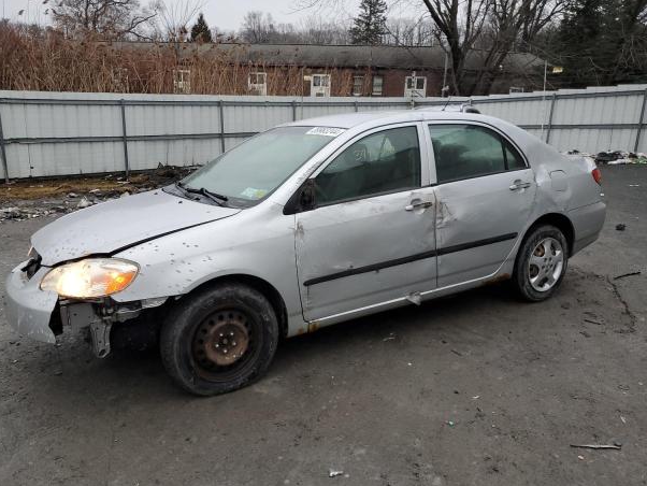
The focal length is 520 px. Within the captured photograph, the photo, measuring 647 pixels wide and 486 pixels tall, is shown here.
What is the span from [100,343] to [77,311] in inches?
8.3

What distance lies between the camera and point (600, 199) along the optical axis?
478cm

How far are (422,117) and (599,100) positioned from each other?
40.1 feet

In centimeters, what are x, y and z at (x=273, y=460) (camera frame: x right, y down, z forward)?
(-25, 107, 254)

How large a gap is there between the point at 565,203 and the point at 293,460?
3.24 metres

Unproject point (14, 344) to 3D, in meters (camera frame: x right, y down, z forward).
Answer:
(-2.30, 0.76, 3.83)

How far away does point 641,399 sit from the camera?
3.04 m

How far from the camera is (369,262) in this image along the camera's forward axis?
3452 millimetres

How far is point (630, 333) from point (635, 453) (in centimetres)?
162

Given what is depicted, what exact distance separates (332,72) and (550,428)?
15.7 meters

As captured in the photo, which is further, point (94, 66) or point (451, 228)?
point (94, 66)

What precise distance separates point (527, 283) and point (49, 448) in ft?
12.0

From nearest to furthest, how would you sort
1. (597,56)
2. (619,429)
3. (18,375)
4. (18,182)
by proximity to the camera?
(619,429), (18,375), (18,182), (597,56)

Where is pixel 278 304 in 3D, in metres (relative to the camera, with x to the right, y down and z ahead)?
(-0.28, 0.39, 3.24)

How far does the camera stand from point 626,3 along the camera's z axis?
27.3 m

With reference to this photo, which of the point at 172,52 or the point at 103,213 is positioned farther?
the point at 172,52

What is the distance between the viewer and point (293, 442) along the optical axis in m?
2.68

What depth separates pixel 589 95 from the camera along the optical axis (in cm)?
1391

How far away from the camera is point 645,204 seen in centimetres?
870

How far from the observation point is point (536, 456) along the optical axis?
2.54m

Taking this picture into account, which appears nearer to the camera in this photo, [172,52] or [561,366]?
[561,366]

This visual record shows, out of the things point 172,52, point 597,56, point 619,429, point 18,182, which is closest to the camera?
point 619,429

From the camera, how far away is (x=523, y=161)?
14.0 ft
